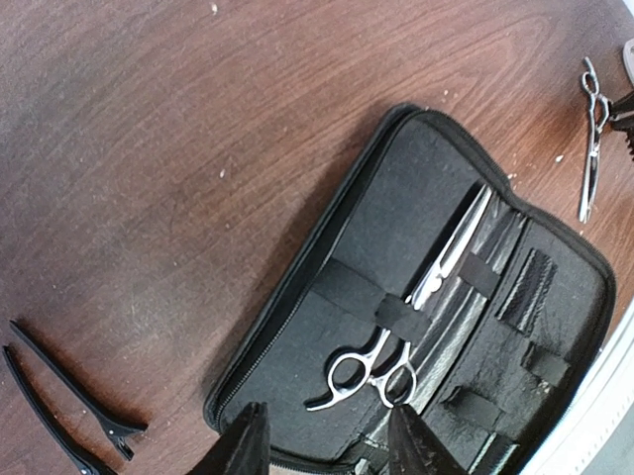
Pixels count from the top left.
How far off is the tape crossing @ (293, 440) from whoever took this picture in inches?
not found
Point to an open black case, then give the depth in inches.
(396, 208), 7.0 inches
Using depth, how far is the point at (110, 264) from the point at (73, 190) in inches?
2.0 inches
